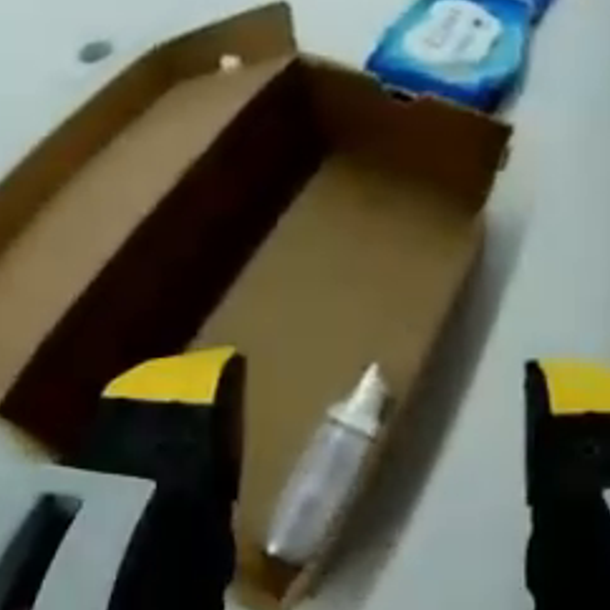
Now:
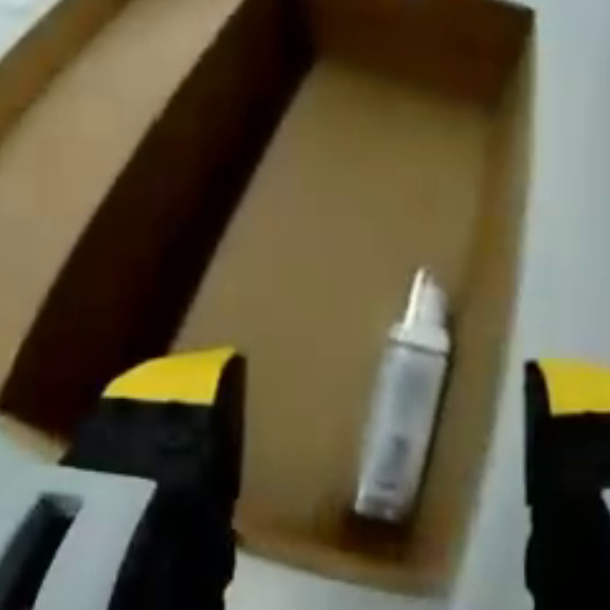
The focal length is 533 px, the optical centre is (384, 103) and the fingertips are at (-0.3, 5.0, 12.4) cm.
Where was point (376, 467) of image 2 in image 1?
[290, 522]
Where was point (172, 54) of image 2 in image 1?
[185, 147]
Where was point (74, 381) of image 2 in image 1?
[70, 406]
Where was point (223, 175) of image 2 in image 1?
[222, 253]
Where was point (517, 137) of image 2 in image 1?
[486, 246]
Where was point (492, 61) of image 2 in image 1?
[475, 168]
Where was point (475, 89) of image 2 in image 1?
[459, 192]
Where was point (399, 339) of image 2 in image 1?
[339, 419]
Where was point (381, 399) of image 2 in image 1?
[308, 466]
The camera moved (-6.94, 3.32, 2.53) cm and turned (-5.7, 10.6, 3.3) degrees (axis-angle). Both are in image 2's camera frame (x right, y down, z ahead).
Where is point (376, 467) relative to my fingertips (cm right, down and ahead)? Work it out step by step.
Same point in image 1: (290, 522)
Lens distortion: too large to triangulate
Estimated depth: about 17.7 cm
Right of the camera: about -0.3 cm
Down from the camera: about 14.5 cm
From the fingertips = (right, down, depth) - fingertips = (-0.3, 14.5, 17.7) - (-0.3, 5.0, 12.4) = (0.0, 9.5, 5.3) cm
Between the fingers? no
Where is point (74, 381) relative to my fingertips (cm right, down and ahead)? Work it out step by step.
Same point in image 1: (70, 406)
Lens distortion: too large to triangulate
Estimated depth: about 15.9 cm
Right of the camera: about -11.9 cm
Down from the camera: about 10.7 cm
From the fingertips = (right, down, depth) - fingertips = (-11.9, 10.7, 15.9) - (-0.3, 5.0, 12.4) = (-11.6, 5.7, 3.5) cm
Between the fingers? no
